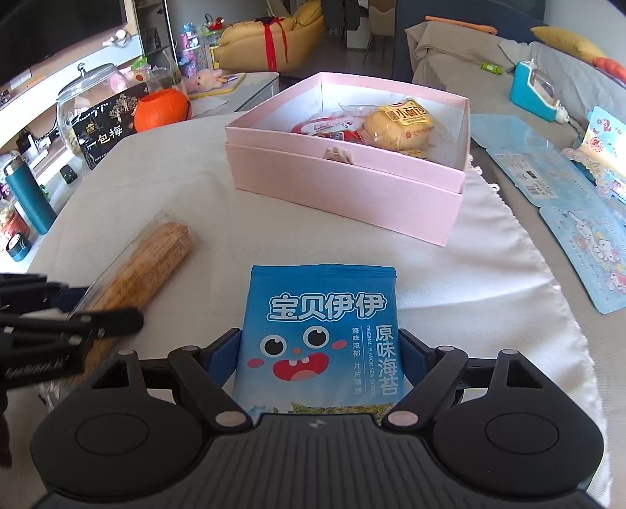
Please verify whether the lens is less than 7.3 cm from the spot at pixel column 396, row 388. Answer in JSON.
Answer: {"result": false}
Compute the depth of the spot at pixel column 98, row 105 in camera coordinates. Report lengths in centimeters. Answer in JSON.
Answer: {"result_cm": 51.7}
What distance separates the spot at pixel column 517, row 90 from the camera (centimeters)? Answer in JSON.
Answer: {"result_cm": 63.9}
How far is the spot at pixel column 400, row 290 from me, looking through this camera (centimeters)? Answer in JSON.
Answer: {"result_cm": 19.0}
Tell me how far into the scene the spot at pixel column 520, row 240 sits, measured from the camera. Report lengths in centimeters. Answer in JSON.
Answer: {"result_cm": 21.0}
I need to know if the spot at pixel column 102, row 212 is closer than 13 cm to the camera. Answer in JSON.
Answer: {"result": false}
